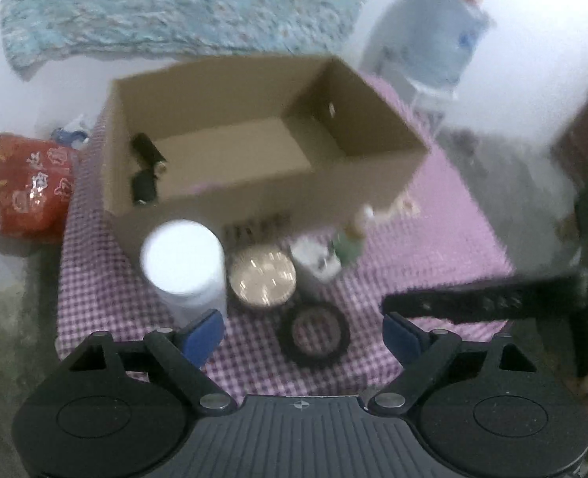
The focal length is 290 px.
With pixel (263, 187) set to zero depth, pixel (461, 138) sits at 1170 millimetres.
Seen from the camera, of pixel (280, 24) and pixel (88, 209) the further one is pixel (280, 24).
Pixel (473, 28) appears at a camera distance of 687 millimetres.
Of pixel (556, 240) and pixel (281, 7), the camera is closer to pixel (281, 7).
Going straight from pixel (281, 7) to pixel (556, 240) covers 1776 millimetres.
